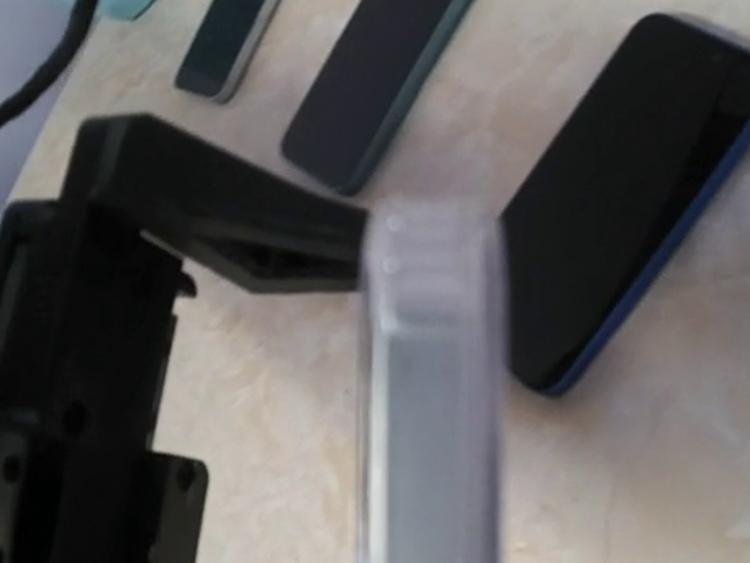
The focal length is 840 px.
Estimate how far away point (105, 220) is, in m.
0.17
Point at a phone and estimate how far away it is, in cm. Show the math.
Pixel: (680, 102)
Edge pixels: (511, 340), (724, 40)
Apparent size = sqrt((724 - 511)^2 + (340 - 40)^2) = 368 px
Real size: about 13.6 cm
Depth = focal length * real size / apparent size = 840 * 13.6 / 368 = 31.0 cm
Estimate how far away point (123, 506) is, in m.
0.19
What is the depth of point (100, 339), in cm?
17.3
